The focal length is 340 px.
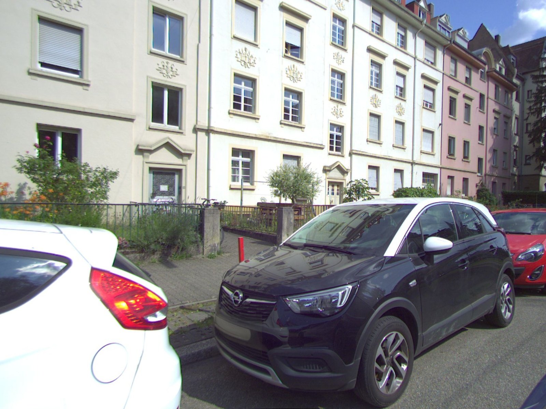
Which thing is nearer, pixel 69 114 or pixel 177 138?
pixel 69 114

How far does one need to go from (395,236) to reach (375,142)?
58.8ft

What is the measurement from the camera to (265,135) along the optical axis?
52.4 ft

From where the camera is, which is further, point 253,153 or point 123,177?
point 253,153

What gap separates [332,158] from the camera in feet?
62.2

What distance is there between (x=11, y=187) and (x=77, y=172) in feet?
7.68

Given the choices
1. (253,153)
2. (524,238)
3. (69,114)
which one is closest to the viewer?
(524,238)

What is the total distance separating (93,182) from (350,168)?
46.1 ft

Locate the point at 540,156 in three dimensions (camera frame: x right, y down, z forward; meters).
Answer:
(28.97, -4.99, 35.16)

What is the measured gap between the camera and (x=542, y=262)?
539 cm

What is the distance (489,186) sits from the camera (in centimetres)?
3218

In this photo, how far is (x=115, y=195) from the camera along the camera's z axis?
1225 cm

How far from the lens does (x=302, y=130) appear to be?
57.2 feet

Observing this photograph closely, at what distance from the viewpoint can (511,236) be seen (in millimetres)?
5949

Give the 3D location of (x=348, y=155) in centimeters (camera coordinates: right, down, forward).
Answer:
(450, -280, 1980)

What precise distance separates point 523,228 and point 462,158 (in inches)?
959

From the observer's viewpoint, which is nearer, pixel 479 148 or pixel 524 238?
pixel 524 238

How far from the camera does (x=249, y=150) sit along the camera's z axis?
15.7 m

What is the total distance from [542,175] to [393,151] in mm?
26424

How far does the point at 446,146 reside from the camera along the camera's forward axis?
1060 inches

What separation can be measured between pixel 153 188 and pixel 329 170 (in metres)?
9.47

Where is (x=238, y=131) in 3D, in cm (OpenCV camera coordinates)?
(-153, -310, 1505)

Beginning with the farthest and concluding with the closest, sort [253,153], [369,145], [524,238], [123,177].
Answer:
[369,145] → [253,153] → [123,177] → [524,238]
